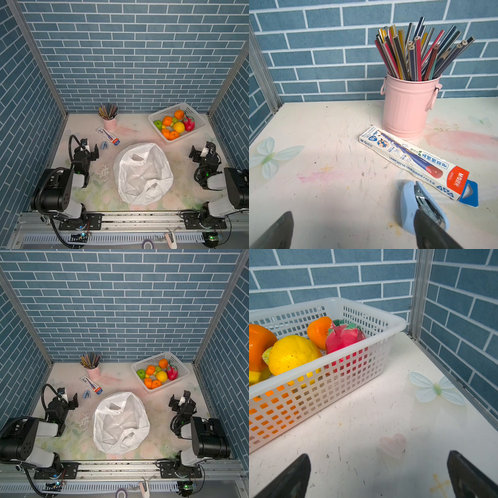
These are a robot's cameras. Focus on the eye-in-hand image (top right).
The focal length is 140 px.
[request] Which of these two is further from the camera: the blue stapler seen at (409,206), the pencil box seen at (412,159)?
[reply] pencil box
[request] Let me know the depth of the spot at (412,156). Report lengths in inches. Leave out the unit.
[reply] 10.1
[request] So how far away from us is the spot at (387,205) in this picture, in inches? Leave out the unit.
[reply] 7.8
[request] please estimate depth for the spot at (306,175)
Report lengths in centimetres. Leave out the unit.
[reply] 22.4
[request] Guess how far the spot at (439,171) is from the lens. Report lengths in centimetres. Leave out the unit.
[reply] 23.5
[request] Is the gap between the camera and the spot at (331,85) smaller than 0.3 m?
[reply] no
